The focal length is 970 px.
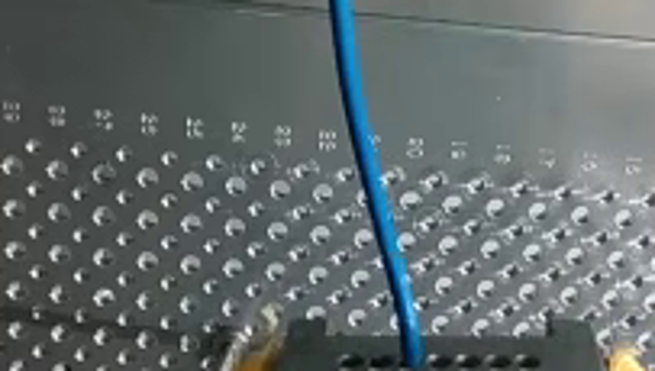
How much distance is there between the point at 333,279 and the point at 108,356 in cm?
11.7

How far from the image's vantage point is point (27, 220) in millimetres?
463

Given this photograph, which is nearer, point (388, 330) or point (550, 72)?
point (550, 72)

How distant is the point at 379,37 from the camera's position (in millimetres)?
428

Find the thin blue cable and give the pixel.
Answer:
(369, 162)

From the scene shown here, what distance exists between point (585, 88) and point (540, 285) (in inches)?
3.72

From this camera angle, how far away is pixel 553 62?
42.4 cm

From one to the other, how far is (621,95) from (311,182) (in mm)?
145

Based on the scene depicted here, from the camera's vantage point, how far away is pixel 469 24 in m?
0.42

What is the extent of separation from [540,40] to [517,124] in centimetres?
3.8

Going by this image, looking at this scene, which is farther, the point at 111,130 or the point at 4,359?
the point at 4,359

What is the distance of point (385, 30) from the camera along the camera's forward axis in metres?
0.43

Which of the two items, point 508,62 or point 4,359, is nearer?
point 508,62

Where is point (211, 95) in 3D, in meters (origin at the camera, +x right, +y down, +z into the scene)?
(-0.051, -0.040, 0.442)

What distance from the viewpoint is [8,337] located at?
47.9cm

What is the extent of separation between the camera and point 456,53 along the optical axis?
0.43 meters

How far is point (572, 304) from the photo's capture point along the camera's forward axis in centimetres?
45.1

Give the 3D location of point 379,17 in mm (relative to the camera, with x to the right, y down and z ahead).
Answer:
(23, -73, 428)
